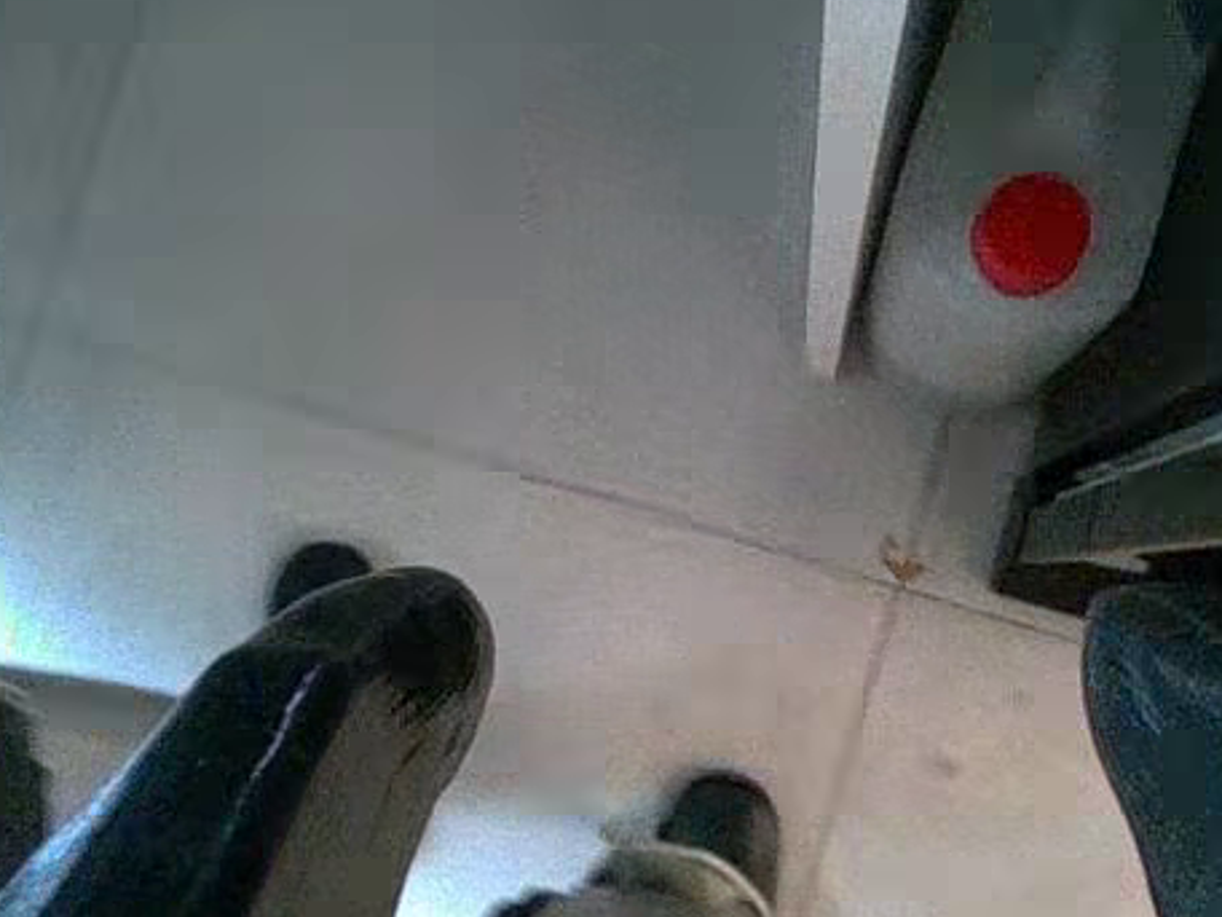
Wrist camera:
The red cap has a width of five centimetres.
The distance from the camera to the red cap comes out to forty-seven centimetres.
